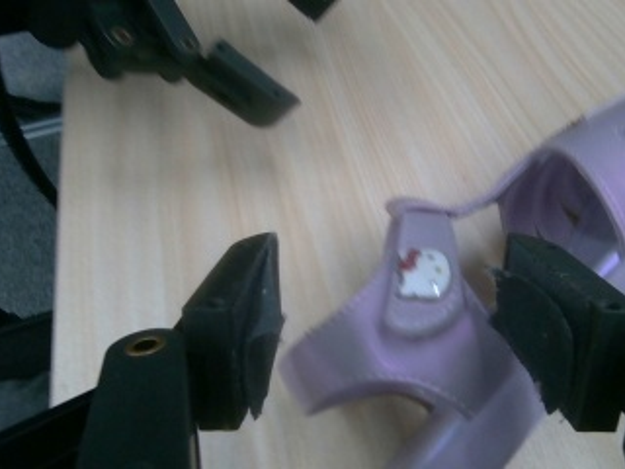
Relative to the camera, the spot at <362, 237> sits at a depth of 18.5 cm.
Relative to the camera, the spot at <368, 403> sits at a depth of 15.2 cm.
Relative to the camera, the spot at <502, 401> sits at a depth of 11.0 cm.
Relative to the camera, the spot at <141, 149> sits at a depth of 22.3 cm.
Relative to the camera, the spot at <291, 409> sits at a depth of 15.5 cm.
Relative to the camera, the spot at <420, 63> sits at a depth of 22.9 cm.
